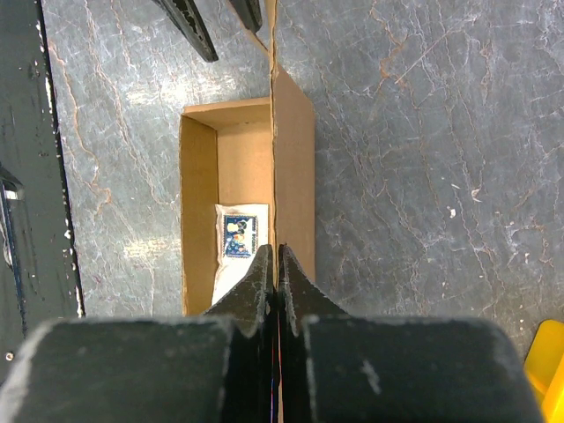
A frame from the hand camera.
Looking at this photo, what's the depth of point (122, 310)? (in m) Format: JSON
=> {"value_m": 0.333}
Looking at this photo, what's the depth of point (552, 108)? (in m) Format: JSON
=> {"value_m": 0.284}
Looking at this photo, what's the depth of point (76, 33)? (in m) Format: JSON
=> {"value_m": 0.305}
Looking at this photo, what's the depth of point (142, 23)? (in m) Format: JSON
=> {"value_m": 0.300}
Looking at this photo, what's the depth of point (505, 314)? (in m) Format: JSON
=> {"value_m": 0.307}
